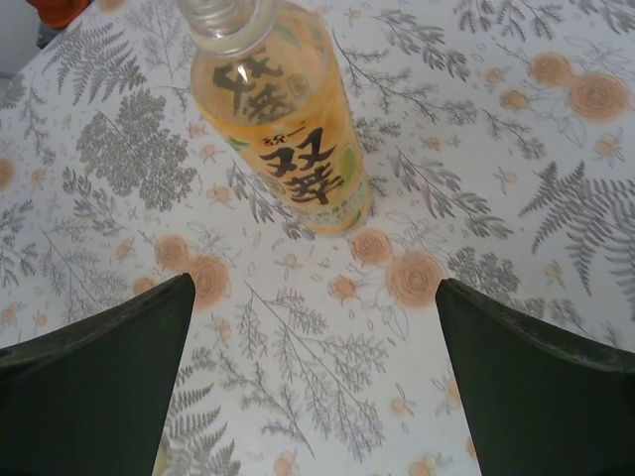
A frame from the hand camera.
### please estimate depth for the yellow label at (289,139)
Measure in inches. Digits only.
6.4

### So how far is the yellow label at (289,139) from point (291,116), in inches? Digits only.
0.5

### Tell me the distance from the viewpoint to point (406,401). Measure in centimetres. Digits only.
26.7

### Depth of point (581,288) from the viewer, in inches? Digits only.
10.2

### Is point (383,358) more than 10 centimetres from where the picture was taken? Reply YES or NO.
YES

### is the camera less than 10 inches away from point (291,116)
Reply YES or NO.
YES

